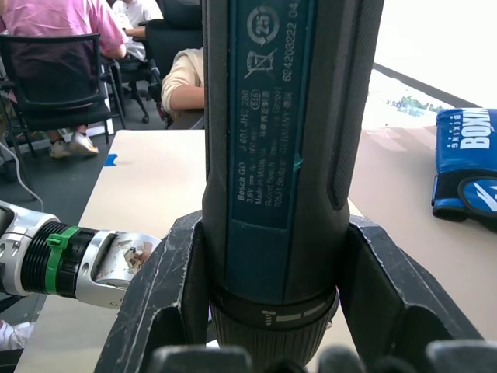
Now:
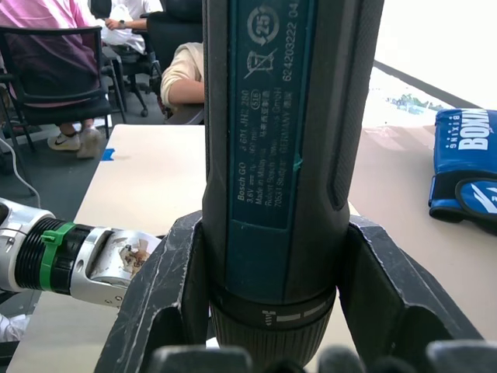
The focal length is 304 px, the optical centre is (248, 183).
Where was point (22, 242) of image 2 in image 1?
[27, 245]
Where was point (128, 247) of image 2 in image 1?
[132, 249]
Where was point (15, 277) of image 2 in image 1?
[21, 281]
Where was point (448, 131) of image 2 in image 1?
[449, 131]
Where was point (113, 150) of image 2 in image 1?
[116, 155]
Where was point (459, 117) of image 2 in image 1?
[460, 117]
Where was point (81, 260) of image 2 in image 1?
[87, 263]
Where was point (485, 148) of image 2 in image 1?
[487, 146]
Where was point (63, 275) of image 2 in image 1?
[68, 278]
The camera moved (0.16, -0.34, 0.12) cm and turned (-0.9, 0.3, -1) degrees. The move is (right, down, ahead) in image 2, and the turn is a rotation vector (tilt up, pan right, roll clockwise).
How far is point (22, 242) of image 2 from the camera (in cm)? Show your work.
Same point in image 1: (27, 245)
Lens distortion: small
With the camera's turn undone = (27, 245) rotated by (0.9, -0.3, 1) degrees = (24, 236)
Parallax in y = 236 − 242 = -6 px, too small to triangulate
Depth by eye ≈ 21.0 cm
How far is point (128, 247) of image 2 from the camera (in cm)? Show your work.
Same point in image 1: (132, 249)
Lens distortion: small
With the camera's turn undone = (132, 249) rotated by (0.9, -0.3, 1) degrees = (129, 242)
Parallax in y = 242 − 247 = -5 px, too small to triangulate
Depth by eye ≈ 22.7 cm
